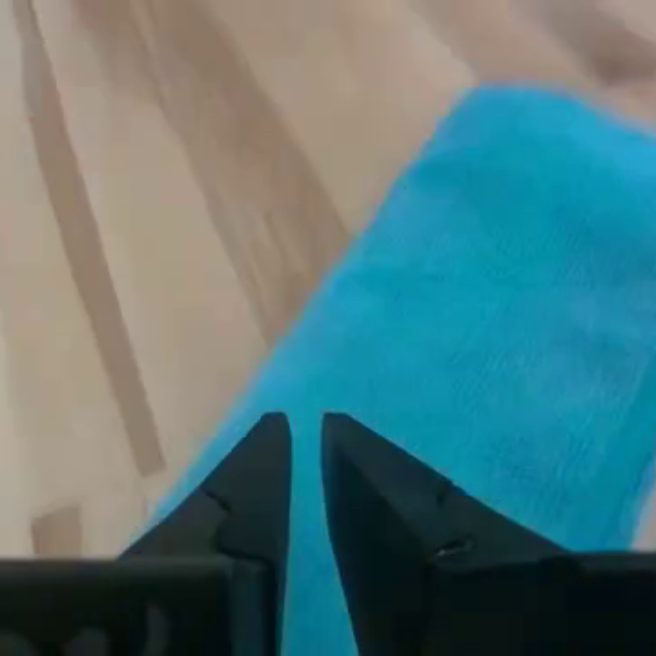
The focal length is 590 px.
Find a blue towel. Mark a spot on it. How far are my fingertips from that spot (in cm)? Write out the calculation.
Where the fingertips would meet: pixel (302, 431), depth ≈ 10.9 cm
Blue towel: pixel (494, 334), depth ≈ 17.1 cm
Ahead = object depth − fingertip depth = 17.1 − 10.9 = 6.2 cm
Right of the fingertips ≈ 6.2 cm
Down from the fingertips ≈ -1.8 cm
Straight-line distance = √(ahead² + right² + down²) = √(6.2² + 6.2² + (-1.8)²) = 9.0 cm
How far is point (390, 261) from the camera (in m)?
0.186
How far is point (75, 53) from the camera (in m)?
0.300
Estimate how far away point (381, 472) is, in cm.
7.8
